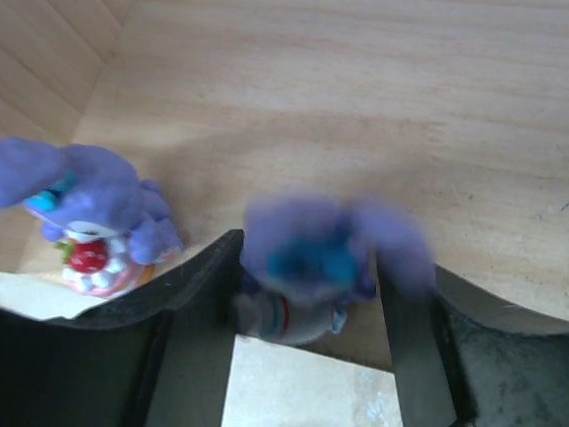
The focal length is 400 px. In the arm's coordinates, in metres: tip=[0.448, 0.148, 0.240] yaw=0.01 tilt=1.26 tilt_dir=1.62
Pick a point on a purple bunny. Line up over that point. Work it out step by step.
Purple bunny: at (87, 195)
Going straight down, the gripper lands at: (310, 237)
Gap right in the image ≈ -0.059 m
Gap up in the image ≈ 0.002 m
Image right, in the arm's axes = (cos(yaw), sin(yaw)) = (cos(0.01), sin(0.01)) = (1.000, 0.010)
Image up, in the arm's axes = (-sin(yaw), cos(yaw)) = (-0.010, 1.000)
Move = gap right * image right + gap up * image up = -0.059 * (1.000, 0.010) + 0.002 * (-0.010, 1.000) = (-0.059, 0.001) m
Goal = tip + move = (0.448, 0.148) + (-0.059, 0.001) = (0.389, 0.149) m
Length of the move = sqrt((-0.059)^2 + 0.001^2) = 0.059 m
Lined up to begin with (within 0.02 m)? 0.059 >= 0.02, so no
